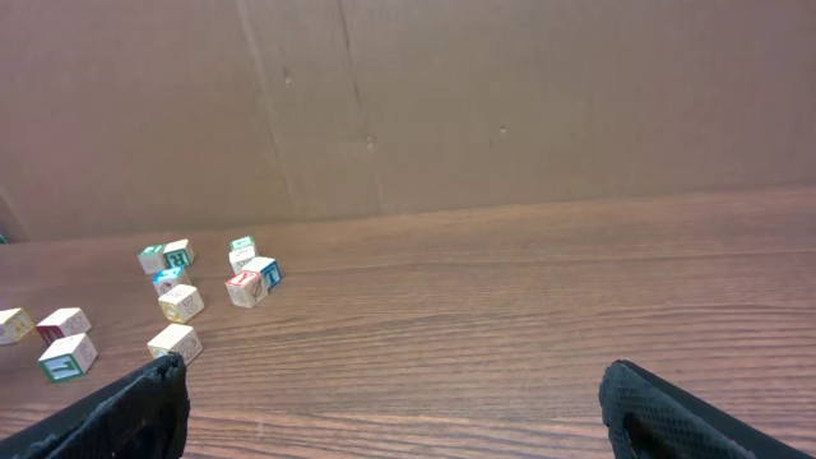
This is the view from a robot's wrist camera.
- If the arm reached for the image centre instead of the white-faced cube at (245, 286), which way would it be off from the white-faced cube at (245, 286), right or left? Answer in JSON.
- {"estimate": "right"}
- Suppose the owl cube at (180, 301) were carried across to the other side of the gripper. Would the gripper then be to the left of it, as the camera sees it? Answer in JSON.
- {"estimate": "yes"}
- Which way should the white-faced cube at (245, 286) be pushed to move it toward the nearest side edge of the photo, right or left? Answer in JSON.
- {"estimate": "left"}
